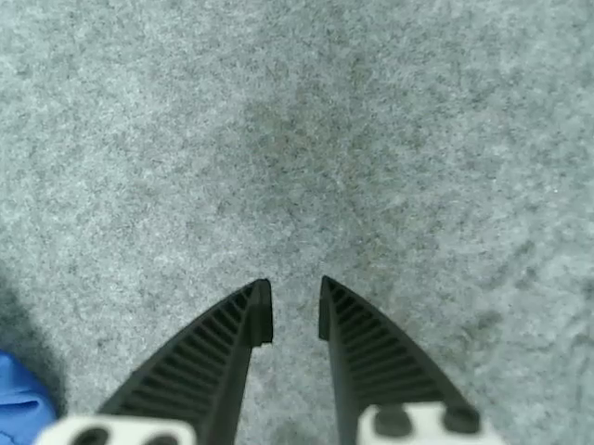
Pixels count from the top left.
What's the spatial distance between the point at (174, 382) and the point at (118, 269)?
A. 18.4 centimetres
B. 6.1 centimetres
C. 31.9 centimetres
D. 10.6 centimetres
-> D
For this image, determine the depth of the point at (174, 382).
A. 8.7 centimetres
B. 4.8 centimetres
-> A
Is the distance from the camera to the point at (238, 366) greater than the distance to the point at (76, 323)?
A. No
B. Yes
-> A
